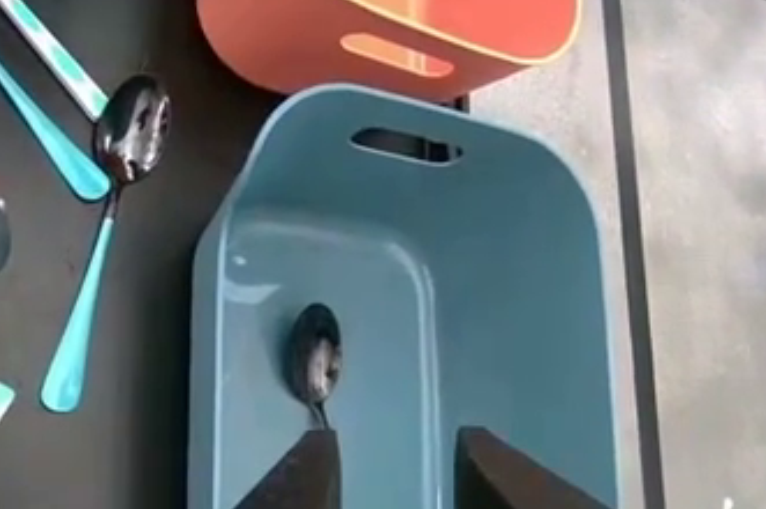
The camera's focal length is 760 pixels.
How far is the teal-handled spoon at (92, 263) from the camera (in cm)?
36.8
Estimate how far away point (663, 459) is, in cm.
177.4
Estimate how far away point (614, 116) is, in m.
1.902
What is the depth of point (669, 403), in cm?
182.2
